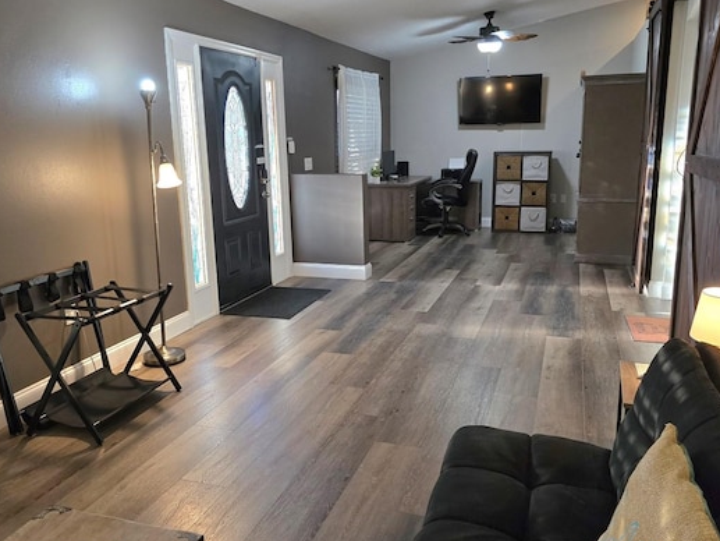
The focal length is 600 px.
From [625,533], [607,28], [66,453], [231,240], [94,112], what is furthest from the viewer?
[607,28]

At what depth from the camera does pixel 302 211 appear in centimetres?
587

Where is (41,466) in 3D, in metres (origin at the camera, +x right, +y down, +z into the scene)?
(-1.39, 0.85, 2.65)

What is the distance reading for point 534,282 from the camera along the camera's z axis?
5528 mm

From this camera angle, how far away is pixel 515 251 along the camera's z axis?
6.93 m

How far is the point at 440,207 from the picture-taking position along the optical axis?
26.6ft

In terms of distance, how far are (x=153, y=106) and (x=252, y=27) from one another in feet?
5.04

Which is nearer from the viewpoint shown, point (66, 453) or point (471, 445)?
point (471, 445)

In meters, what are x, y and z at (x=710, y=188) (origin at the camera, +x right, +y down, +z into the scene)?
(1.55, -0.36, 2.61)

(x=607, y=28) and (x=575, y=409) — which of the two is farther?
(x=607, y=28)

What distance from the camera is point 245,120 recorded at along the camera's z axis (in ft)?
16.4

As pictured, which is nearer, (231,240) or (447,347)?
(447,347)

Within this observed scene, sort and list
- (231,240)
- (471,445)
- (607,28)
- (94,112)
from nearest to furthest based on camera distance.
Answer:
1. (471,445)
2. (94,112)
3. (231,240)
4. (607,28)

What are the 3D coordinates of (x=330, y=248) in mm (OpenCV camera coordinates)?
(-286, -213, 5893)

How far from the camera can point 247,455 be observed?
2681 mm

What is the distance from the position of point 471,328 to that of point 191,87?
2645 mm

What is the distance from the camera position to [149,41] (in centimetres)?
386

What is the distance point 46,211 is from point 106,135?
2.04ft

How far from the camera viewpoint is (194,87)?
14.2 ft

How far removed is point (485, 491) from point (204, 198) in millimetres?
3414

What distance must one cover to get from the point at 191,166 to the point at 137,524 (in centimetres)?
319

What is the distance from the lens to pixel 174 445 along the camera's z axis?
278cm

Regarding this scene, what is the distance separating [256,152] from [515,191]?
421 cm
